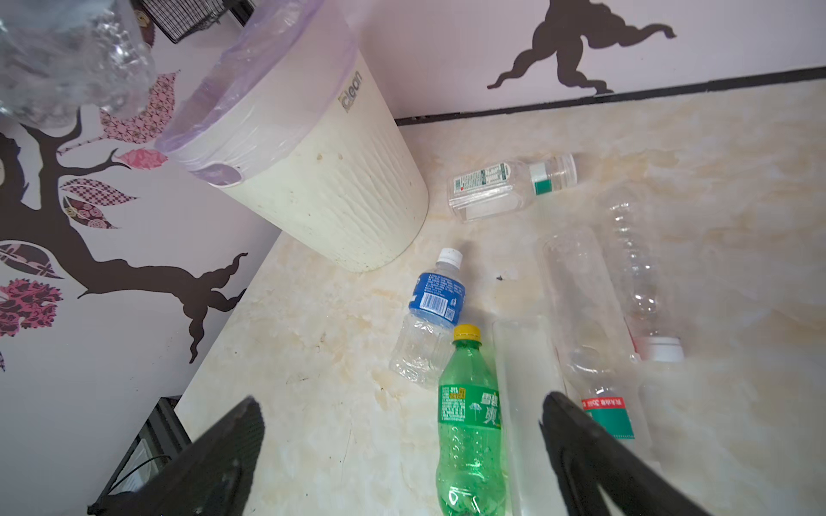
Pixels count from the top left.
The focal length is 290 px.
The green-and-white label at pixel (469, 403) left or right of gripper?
Right
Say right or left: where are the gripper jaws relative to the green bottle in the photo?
Left
